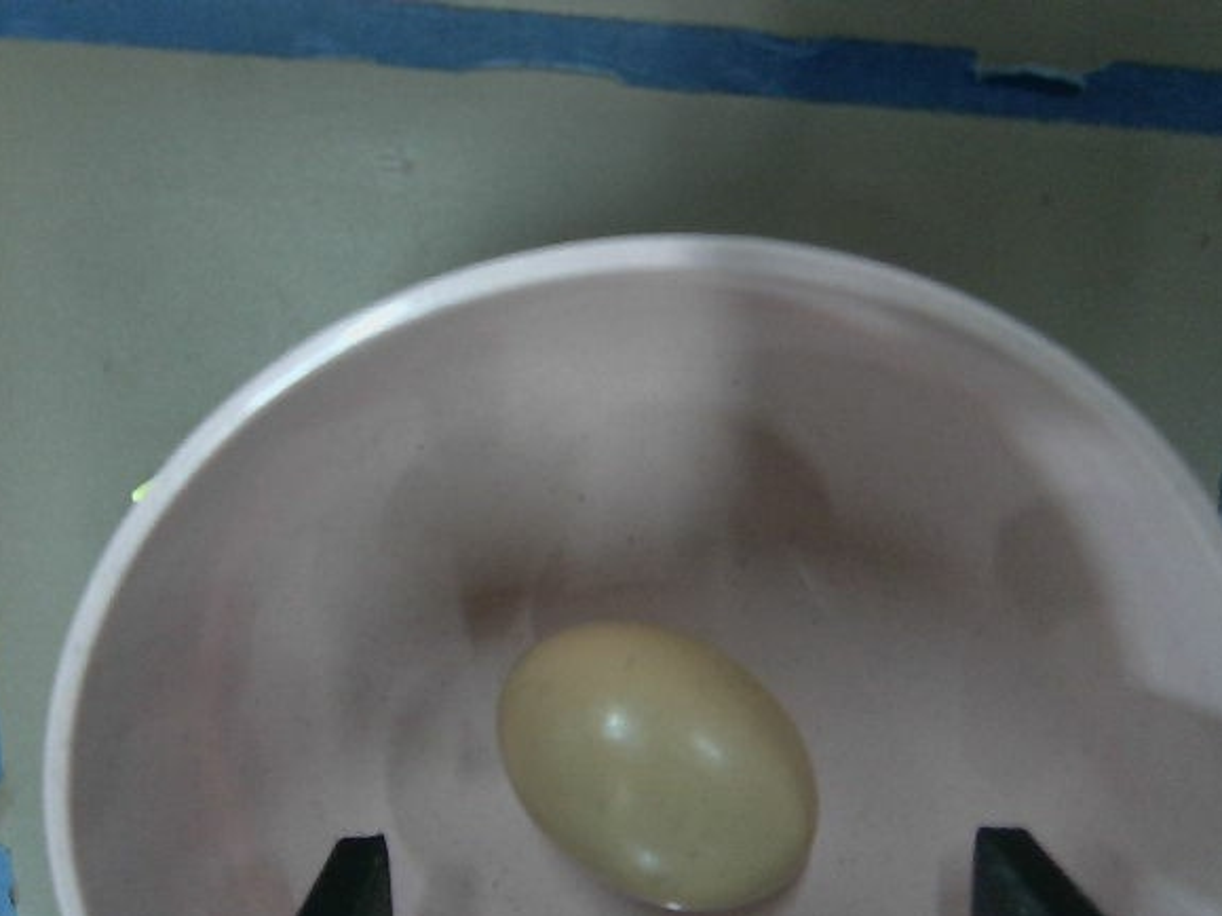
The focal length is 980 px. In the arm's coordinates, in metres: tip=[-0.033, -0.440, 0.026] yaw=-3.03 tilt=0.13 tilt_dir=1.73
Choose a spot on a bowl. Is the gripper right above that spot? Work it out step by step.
Bowl: pixel (800, 459)
Spot straight below the gripper: (674, 861)
Error right in the image ≈ 0.023 m
Error up in the image ≈ 0.063 m
Image right, in the arm's axes = (cos(yaw), sin(yaw)) = (cos(-3.03), sin(-3.03)) = (-0.994, -0.111)
Image up, in the arm's axes = (-sin(yaw), cos(yaw)) = (0.111, -0.994)
Move = error right × image right + error up × image up = 0.023 × (-0.994, -0.111) + 0.063 × (0.111, -0.994) = (-0.016, -0.065) m
Target = tip + move = (-0.033, -0.440) + (-0.016, -0.065) = (-0.049, -0.505) m
Length of the move = √((-0.016)² + (-0.065)²) = 0.067 m
Lined up (within 0.02 m)? 0.067 ≥ 0.02, so no
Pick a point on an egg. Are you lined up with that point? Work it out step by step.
Egg: pixel (657, 760)
Spot straight below the gripper: (674, 861)
Error right in the image ≈ -0.003 m
Error up in the image ≈ 0.019 m
Image right, in the arm's axes = (cos(yaw), sin(yaw)) = (cos(-3.03), sin(-3.03)) = (-0.994, -0.111)
Image up, in the arm's axes = (-sin(yaw), cos(yaw)) = (0.111, -0.994)
Move = error right × image right + error up × image up = -0.003 × (-0.994, -0.111) + 0.019 × (0.111, -0.994) = (0.005, -0.019) m
Target = tip + move = (-0.033, -0.440) + (0.005, -0.019) = (-0.028, -0.459) m
Length of the move = √(0.005² + (-0.019)²) = 0.01965 m
Lined up (within 0.02 m)? 0.01965 < 0.02, so yes
